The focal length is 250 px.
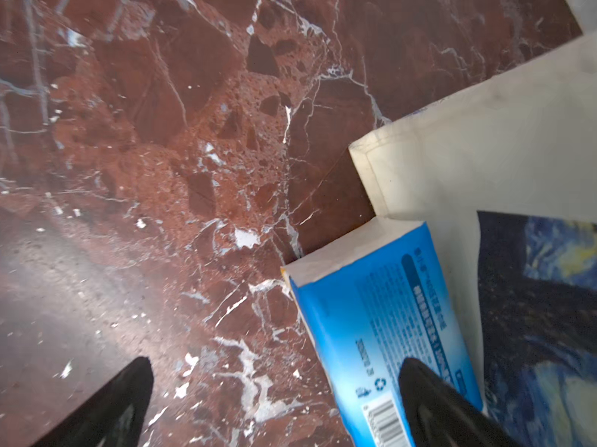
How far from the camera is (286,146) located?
0.20 m

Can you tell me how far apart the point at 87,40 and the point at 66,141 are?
0.07m

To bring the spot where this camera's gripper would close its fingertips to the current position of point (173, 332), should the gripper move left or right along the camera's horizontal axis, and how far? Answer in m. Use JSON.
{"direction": "left", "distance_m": 0.088}

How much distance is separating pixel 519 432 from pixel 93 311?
28.3cm

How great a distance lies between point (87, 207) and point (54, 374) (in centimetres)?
11.6

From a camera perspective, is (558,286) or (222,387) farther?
(222,387)

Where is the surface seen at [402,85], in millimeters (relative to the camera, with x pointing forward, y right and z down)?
(228, 88, -111)

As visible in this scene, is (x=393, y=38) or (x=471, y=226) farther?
(x=393, y=38)

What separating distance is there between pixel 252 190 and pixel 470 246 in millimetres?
153

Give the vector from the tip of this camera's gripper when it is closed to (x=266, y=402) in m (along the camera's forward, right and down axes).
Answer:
(0.117, -0.019, 0.091)

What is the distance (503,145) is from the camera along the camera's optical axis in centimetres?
12.6

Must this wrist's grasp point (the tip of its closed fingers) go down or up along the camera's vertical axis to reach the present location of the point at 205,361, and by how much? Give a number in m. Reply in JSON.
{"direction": "down", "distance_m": 0.052}

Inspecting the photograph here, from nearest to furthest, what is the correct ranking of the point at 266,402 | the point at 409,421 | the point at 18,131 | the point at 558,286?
1. the point at 409,421
2. the point at 558,286
3. the point at 18,131
4. the point at 266,402

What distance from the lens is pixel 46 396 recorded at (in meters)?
0.16

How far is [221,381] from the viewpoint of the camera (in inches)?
7.84

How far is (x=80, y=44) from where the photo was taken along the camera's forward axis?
0.16 meters

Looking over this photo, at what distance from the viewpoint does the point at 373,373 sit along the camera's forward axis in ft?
0.50

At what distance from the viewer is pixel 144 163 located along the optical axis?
173mm

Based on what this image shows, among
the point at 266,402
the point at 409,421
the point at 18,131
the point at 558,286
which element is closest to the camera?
the point at 409,421

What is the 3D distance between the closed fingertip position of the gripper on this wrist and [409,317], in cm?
9.7

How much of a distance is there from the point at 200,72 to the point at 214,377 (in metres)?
0.22

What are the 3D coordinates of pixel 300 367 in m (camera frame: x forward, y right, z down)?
(0.218, 0.001, 0.116)

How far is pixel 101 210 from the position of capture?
0.547 ft

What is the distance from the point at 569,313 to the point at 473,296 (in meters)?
0.05

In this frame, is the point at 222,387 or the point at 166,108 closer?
the point at 166,108

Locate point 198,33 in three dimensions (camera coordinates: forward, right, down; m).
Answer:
(0.178, -0.074, -0.130)

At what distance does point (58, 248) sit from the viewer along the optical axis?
16.0 cm
